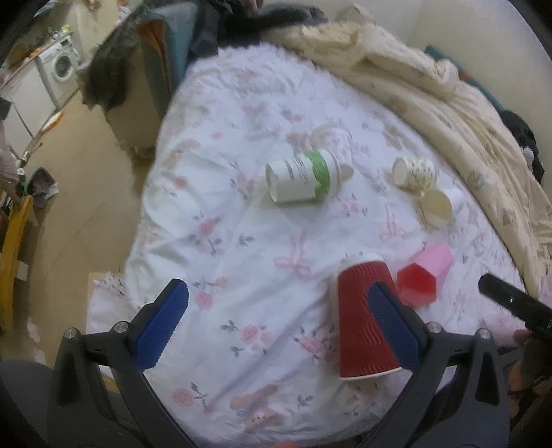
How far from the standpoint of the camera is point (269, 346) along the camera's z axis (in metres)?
0.190

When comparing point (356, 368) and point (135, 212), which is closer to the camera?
point (356, 368)

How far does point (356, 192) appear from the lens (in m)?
0.318

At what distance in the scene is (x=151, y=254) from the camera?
20.2 cm

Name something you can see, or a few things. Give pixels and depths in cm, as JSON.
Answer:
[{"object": "red ribbed paper cup", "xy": [364, 317], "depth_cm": 17.2}, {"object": "floral bedsheet", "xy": [241, 241], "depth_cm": 25.0}]

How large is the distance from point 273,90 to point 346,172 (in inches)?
11.42

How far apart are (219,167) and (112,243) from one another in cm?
77.4

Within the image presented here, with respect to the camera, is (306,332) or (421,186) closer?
(306,332)

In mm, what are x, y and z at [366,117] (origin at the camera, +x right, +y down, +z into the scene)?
(216, -251, 436)

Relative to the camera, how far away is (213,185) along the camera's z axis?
0.841 ft

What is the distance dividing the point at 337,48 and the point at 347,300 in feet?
2.237

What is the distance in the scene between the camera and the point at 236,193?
27.5cm

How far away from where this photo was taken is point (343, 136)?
0.290 m

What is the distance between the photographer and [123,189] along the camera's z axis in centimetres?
81.0

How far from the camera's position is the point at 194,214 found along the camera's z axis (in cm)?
23.1

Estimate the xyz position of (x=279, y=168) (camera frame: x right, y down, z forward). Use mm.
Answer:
(3, -63, 246)

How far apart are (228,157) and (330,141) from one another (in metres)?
0.146

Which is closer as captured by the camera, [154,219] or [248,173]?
[154,219]
